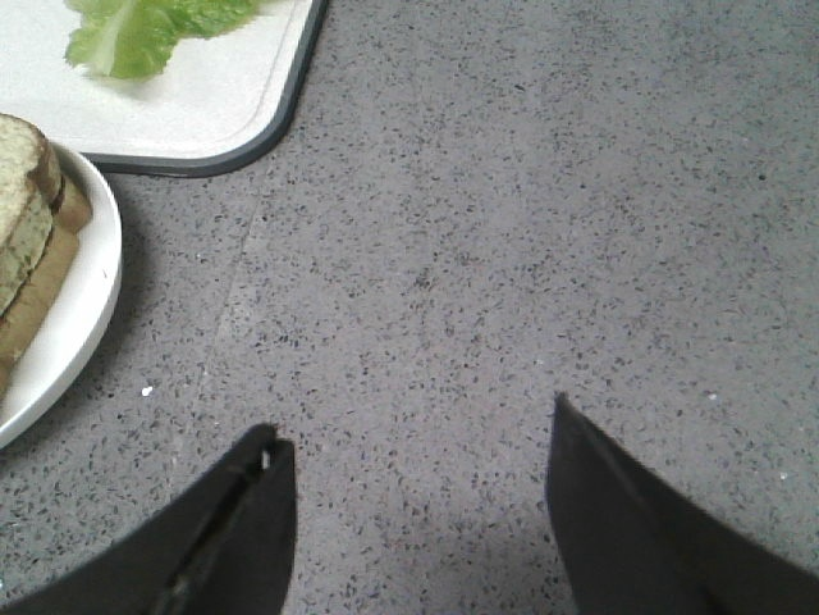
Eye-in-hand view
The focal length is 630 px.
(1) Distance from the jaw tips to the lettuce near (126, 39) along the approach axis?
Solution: 25.9 centimeters in the pointing direction.
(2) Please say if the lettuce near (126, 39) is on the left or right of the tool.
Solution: It's left for the lettuce near (126, 39).
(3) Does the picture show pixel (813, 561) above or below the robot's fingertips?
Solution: In the picture, pixel (813, 561) is below the robot's fingertips.
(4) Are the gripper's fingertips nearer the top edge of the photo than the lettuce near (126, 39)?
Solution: No.
